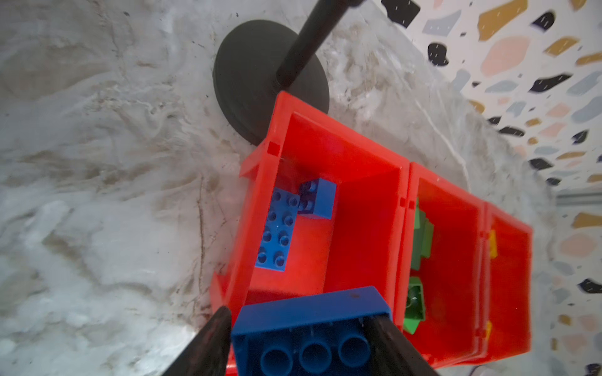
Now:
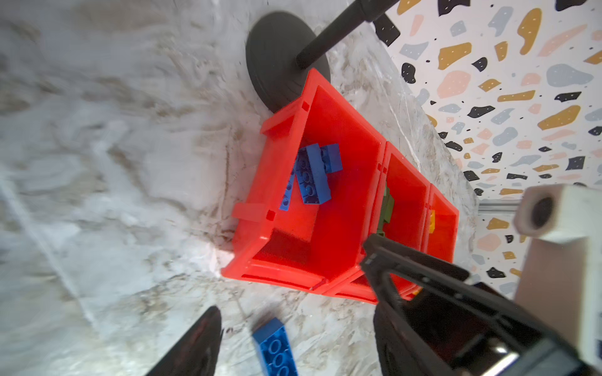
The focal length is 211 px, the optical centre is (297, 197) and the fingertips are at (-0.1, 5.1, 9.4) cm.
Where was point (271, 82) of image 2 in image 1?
[245, 112]
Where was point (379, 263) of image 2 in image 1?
out of view
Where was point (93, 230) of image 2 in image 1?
[32, 341]
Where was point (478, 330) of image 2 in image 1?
out of view
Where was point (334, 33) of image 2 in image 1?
[314, 33]
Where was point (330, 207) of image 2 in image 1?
[341, 254]
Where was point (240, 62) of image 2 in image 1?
[207, 95]
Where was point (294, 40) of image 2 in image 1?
[271, 52]
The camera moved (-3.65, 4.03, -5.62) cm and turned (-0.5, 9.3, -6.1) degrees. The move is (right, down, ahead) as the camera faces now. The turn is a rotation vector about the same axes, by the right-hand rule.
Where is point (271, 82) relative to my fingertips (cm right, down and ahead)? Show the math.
Match in image 1: (245, 112)
Lens distortion: small
Corrected for the turn = (245, 112) rotated by (0.5, -9.3, 6.1) degrees = (217, 98)
Disparity in x = 217 - 271 = -54 px
Pixels from centre = 217 - 297 = -80 px
Depth = (focal length * move right - pixels from centre * move ahead) / disparity = (211 * (-3.65) - (-80) * (-5.62)) / (-54) = (-770.15 - 449.6) / (-54) = -1219.75 / (-54) = 22.6 cm
Right of the camera ~ -2.7 cm
Down from the camera ~ -11.6 cm
From the fingertips = (right, down, depth) - fingertips = (-2.7, -11.6, 22.6) - (-0.1, 5.1, 9.4) = (-2.6, -16.7, 13.2) cm
Is that point where the fingertips would close? no
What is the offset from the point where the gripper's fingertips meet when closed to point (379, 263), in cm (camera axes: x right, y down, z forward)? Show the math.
Match in image 1: out of view, so can't triangulate
Depth ~ 13.0 cm
Right of the camera ~ 5.1 cm
Down from the camera ~ 3.8 cm
From the fingertips = (right, down, depth) - fingertips = (5.1, 3.8, 13.0) - (-0.1, 5.1, 9.4) = (5.2, -1.3, 3.6) cm
Is that point where the fingertips would close? no
